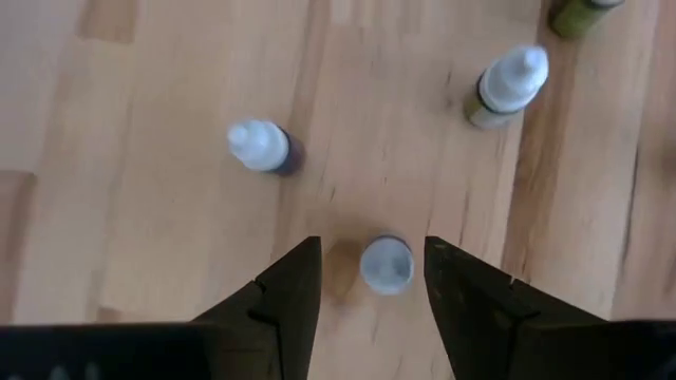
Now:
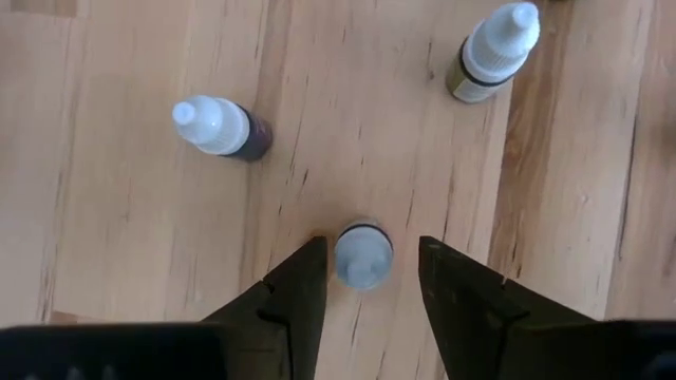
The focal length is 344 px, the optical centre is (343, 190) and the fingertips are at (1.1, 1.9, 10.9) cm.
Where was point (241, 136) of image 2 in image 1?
[281, 155]
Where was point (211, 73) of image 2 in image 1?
[252, 97]
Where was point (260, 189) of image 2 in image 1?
[291, 201]
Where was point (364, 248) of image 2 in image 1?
[387, 257]
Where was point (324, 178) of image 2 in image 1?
[351, 194]
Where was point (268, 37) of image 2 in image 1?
[303, 66]
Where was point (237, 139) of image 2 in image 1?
[278, 158]
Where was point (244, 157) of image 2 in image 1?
[278, 173]
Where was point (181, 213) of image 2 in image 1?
[220, 221]
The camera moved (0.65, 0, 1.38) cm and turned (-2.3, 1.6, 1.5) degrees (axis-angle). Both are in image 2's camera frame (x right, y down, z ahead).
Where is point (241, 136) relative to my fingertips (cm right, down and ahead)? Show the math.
Match in image 1: (281, 155)
Lens distortion: small
Corrected for the turn = (281, 155) rotated by (2.3, -1.6, -1.5) degrees = (270, 143)
Parallax in x = 270 - 241 = 29 px
Pixels from centre = 270 - 343 = -73 px
Depth = (focal length * move right - pixels from centre * move ahead) / parallax = (344 * 0.65 - (-73) * 1.38) / 29 = (223.6 - (-100.74)) / 29 = 324.34 / 29 = 11.2 cm
Right of the camera = (x - centre x) * depth / focal length = (241 - 343) * 11.2 / 344 = -3.3 cm
Down from the camera = (y - centre y) * depth / focal length = (136 - 190) * 11.2 / 344 = -1.8 cm
From the fingertips = (right, down, depth) - fingertips = (-3.3, -1.8, 11.2) - (1.1, 1.9, 10.9) = (-4.4, -3.7, 0.3) cm
Between the fingers? no
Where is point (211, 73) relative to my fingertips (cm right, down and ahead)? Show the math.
Match in image 1: (252, 97)
Lens distortion: small
Corrected for the turn = (252, 97) rotated by (2.3, -1.6, -1.5) degrees = (238, 84)
Parallax in x = 238 - 211 = 27 px
Pixels from centre = 238 - 343 = -105 px
Depth = (focal length * move right - pixels from centre * move ahead) / parallax = (344 * 0.65 - (-105) * 1.38) / 27 = (223.6 - (-144.9)) / 27 = 368.5 / 27 = 13.6 cm
Right of the camera = (x - centre x) * depth / focal length = (211 - 343) * 13.6 / 344 = -5.2 cm
Down from the camera = (y - centre y) * depth / focal length = (73 - 190) * 13.6 / 344 = -4.6 cm
From the fingertips = (right, down, depth) - fingertips = (-5.2, -4.6, 13.6) - (1.1, 1.9, 10.9) = (-6.3, -6.5, 2.7) cm
Between the fingers? no
